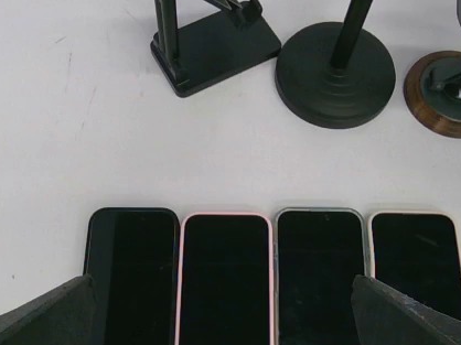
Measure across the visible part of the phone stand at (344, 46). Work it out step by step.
Real span ≈ 9.6 cm
Edges: (282, 49), (382, 45)
Apparent span = sqrt((382 - 282)^2 + (49 - 45)^2) = 100 px
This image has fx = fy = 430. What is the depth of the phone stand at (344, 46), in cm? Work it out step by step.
Distance from the camera = focal length * real span / apparent span = 430 * 9.6 / 100 = 41.3 cm
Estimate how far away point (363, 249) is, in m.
0.355
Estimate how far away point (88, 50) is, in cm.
42.9
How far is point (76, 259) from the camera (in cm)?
36.1
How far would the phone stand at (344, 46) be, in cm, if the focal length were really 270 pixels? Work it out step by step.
Distance from the camera = focal length * real span / apparent span = 270 * 9.6 / 100 = 25.9 cm
